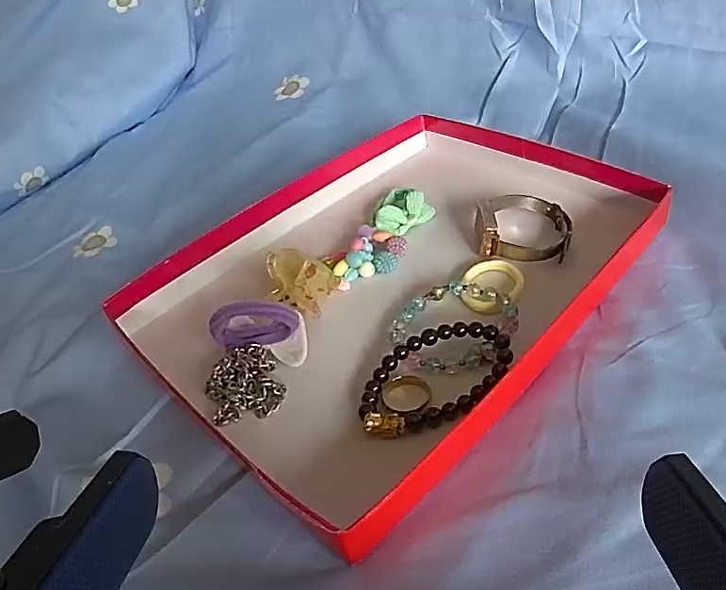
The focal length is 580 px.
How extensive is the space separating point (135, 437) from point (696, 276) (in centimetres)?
31.7

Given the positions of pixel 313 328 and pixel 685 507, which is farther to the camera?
pixel 313 328

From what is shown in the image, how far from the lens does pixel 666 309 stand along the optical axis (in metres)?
0.27

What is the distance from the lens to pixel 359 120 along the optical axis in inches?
22.56

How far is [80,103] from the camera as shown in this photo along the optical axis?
0.69 meters

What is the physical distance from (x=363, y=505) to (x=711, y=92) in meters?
0.46

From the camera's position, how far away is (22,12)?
66.0 centimetres

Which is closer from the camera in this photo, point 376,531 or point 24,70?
point 376,531

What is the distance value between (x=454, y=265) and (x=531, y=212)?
0.236ft

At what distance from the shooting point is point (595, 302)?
10.95 inches

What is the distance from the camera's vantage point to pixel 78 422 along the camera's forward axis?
295 millimetres

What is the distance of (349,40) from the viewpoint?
0.64m

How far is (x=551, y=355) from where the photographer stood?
0.841ft

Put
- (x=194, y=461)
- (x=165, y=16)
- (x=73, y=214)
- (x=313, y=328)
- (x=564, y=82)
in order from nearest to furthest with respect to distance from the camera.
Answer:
(x=194, y=461), (x=313, y=328), (x=564, y=82), (x=73, y=214), (x=165, y=16)

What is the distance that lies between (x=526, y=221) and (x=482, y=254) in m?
0.05

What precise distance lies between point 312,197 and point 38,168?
46.0 centimetres

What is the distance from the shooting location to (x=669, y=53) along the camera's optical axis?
1.502 feet

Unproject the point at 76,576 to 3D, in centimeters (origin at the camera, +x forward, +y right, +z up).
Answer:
(7.3, -4.4, -4.3)

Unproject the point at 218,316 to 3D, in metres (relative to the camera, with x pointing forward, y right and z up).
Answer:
(0.287, -0.073, -0.011)

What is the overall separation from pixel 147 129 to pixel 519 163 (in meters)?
0.54

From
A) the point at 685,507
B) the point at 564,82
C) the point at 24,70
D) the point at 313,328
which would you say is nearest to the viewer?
the point at 685,507

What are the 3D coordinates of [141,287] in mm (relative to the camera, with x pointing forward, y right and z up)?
(330, -133, 4)

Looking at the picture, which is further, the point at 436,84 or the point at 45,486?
the point at 436,84
